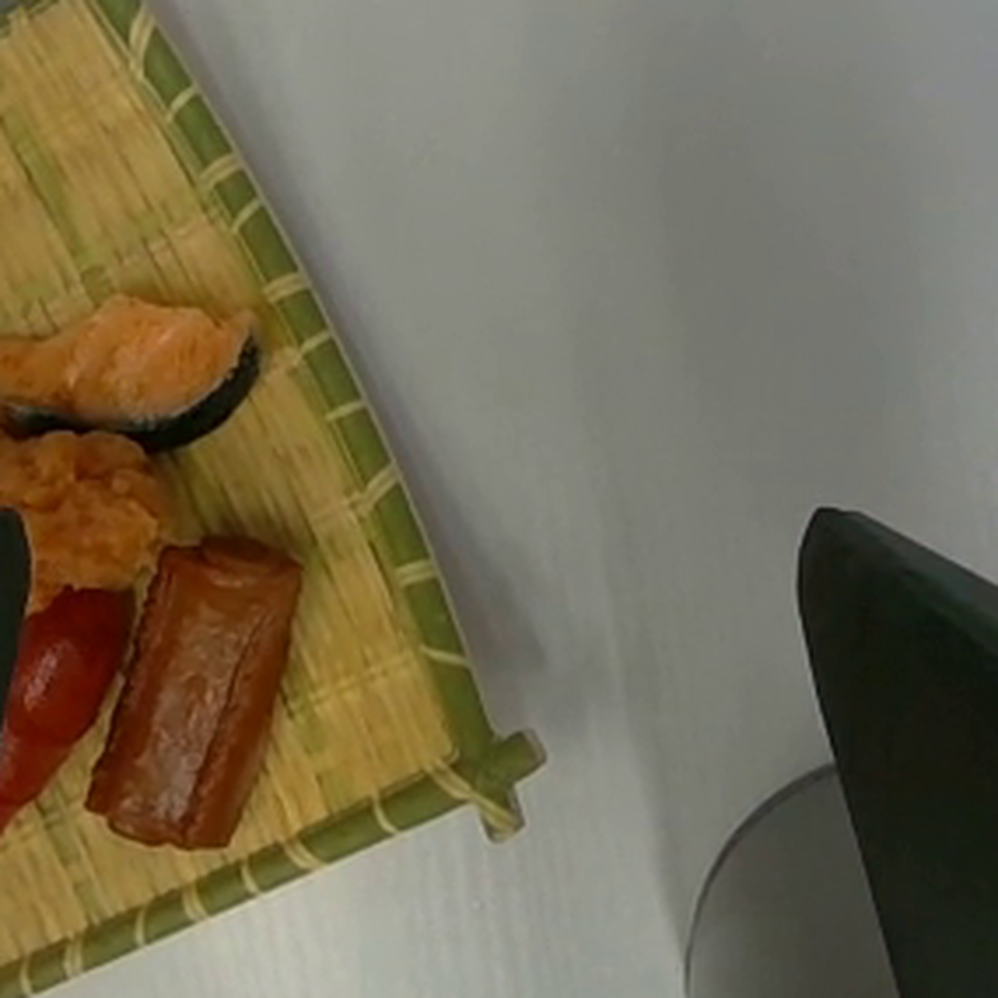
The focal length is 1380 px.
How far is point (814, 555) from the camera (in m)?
0.148
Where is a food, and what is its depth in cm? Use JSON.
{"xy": [187, 733], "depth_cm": 29.9}
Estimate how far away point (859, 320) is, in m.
0.291
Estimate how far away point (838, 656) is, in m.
0.138
